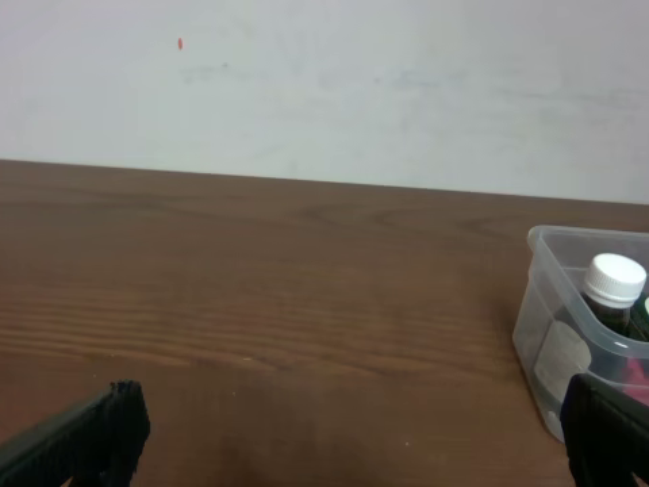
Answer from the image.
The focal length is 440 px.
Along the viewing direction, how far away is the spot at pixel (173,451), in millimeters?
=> Its depth is about 262 millimeters.
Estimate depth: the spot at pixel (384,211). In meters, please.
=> I'd say 0.548 meters.
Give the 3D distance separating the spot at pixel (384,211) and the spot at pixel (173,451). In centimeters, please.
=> Straight line: 36.8 centimeters.
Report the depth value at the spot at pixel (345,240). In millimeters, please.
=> About 483 millimeters from the camera.
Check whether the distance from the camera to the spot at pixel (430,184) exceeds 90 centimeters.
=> No
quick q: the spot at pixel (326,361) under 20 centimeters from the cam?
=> No
